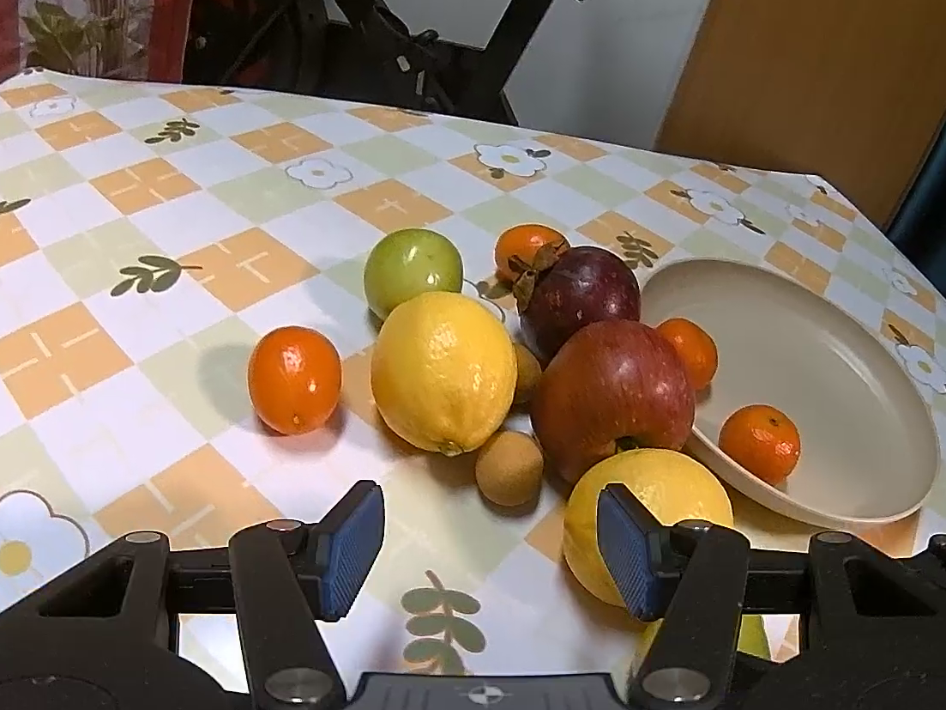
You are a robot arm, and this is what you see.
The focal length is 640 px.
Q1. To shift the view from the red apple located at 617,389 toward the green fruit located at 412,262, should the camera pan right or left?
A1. left

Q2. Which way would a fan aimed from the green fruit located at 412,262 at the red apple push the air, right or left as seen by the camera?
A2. right

